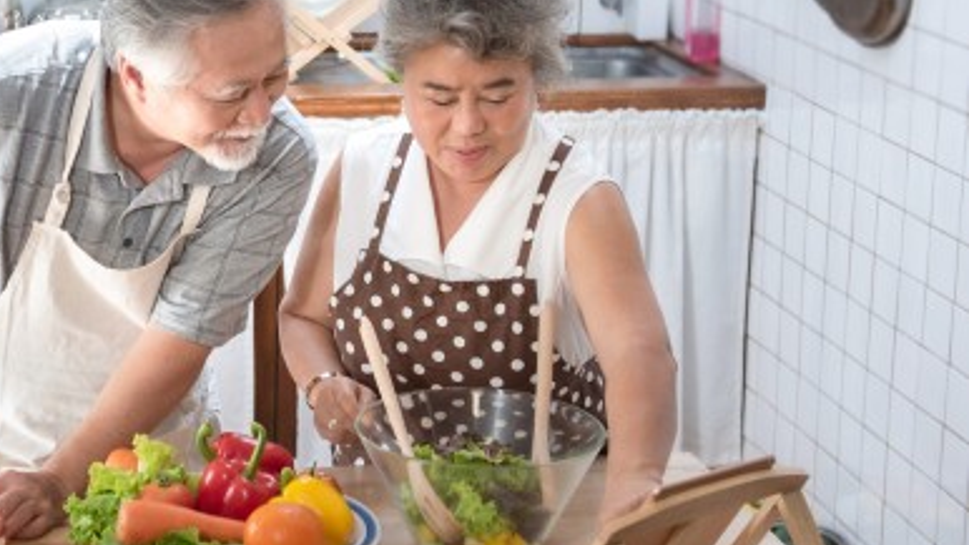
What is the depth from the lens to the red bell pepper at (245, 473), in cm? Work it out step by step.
Opposite edges: (241, 437), (241, 521)
Real size parallel to the image plane: about 8.4 cm
Apparent size = 521 - 437 = 84 px
Focal length: about 2220 px
Distance from the camera = focal length * real size / apparent size = 2220 * 8.4 / 84 = 222.0 cm
